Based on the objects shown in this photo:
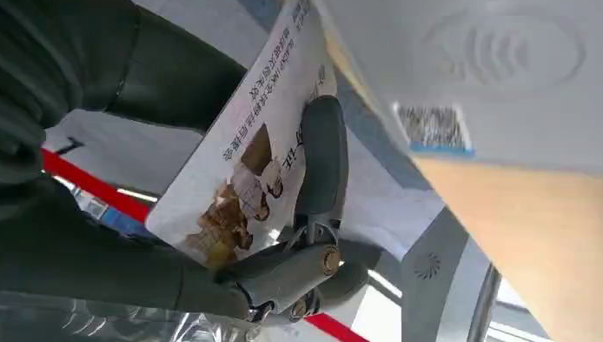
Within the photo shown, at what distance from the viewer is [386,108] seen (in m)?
0.121

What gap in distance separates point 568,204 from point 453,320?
111.2 centimetres

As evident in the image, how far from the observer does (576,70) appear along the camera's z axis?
7.8 centimetres

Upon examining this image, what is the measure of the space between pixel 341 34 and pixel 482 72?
3.7 centimetres

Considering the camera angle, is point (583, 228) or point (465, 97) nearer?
point (465, 97)

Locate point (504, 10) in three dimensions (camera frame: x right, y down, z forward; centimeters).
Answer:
(4.0, -3.2, 7.4)

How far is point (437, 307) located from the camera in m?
1.119

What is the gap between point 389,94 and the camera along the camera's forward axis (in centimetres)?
11.3

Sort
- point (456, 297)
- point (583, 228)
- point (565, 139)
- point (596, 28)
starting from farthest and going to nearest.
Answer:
1. point (456, 297)
2. point (583, 228)
3. point (565, 139)
4. point (596, 28)

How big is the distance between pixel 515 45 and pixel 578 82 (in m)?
0.016

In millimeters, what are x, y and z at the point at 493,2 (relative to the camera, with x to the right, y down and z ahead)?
(38, -33, 73)

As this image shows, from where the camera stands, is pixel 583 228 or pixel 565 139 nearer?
pixel 565 139

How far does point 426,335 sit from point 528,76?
3.841 feet

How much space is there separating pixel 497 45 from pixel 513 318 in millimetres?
3555

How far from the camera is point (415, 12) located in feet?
0.274

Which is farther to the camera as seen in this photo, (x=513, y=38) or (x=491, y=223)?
(x=491, y=223)

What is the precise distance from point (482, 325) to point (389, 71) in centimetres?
158.6

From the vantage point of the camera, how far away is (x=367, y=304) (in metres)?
3.098

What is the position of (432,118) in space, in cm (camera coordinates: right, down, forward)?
(4.0, -1.6, 11.4)

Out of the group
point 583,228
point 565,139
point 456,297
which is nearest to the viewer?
point 565,139

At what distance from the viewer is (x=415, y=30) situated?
88 millimetres

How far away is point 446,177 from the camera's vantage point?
0.203 meters

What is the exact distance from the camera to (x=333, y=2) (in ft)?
0.303
